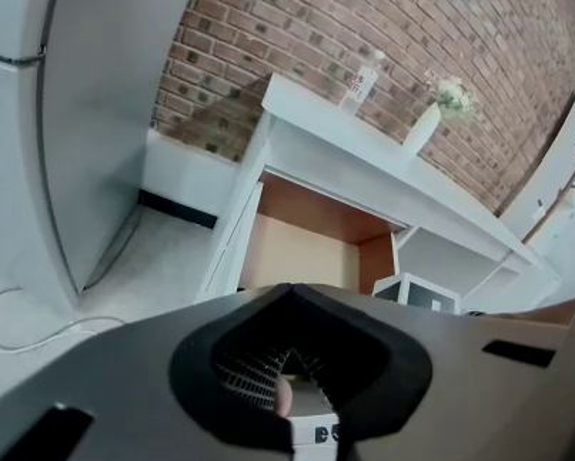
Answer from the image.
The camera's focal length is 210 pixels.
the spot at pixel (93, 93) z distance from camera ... 0.257 m
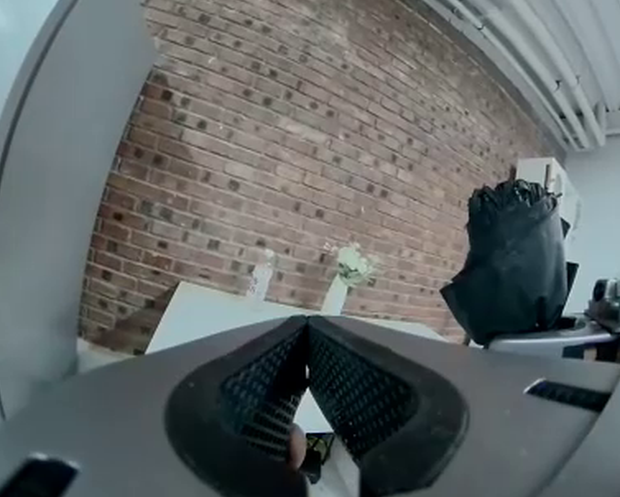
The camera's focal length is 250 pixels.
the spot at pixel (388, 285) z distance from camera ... 1.209 m
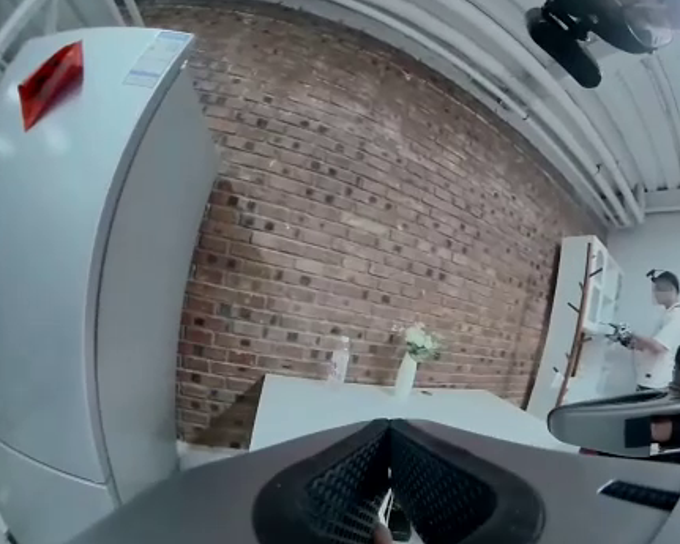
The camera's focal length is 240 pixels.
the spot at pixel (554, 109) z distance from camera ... 0.970 m
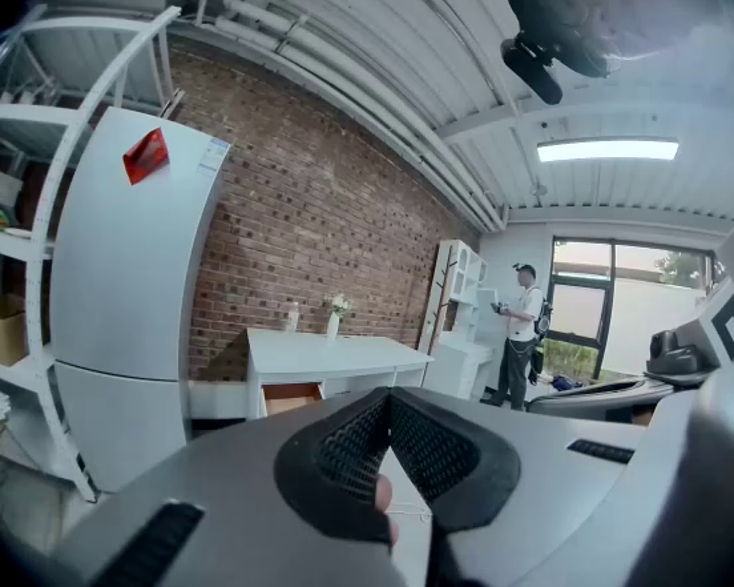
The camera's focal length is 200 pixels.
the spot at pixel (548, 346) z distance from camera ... 2.233 m
